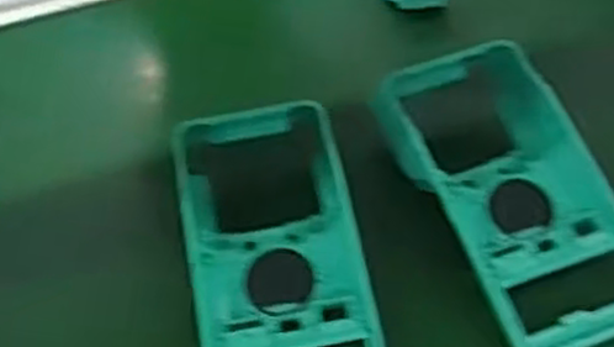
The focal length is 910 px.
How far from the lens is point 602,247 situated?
1.471ft

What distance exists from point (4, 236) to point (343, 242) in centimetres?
18.6

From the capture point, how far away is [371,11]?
627 mm

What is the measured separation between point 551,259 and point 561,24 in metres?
0.323

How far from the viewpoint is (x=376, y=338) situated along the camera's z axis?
1.374 feet

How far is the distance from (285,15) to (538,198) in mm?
238

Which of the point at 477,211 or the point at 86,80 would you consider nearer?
the point at 477,211

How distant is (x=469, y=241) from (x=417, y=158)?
52 millimetres

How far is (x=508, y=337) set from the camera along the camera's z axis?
0.426m

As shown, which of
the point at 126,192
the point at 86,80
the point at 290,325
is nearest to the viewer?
the point at 290,325

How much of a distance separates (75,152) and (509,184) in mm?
266

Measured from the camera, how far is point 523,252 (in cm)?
44.9

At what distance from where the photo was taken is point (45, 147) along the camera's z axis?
1.883 ft

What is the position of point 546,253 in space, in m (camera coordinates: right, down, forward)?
(0.118, 0.039, 0.451)

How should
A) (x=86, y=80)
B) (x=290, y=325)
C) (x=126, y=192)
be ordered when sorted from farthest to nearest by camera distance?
(x=86, y=80) → (x=126, y=192) → (x=290, y=325)

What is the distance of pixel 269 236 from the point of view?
484mm

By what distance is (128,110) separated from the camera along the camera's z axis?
1.932ft

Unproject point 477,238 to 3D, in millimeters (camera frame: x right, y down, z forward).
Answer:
(85, 32, 452)

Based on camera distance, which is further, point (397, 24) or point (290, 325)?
point (397, 24)

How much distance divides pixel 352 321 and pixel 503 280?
7.5 centimetres

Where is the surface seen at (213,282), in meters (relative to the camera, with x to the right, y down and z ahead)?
(-0.046, 0.053, 0.450)

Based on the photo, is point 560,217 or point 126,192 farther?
point 126,192

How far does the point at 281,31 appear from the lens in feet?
2.034
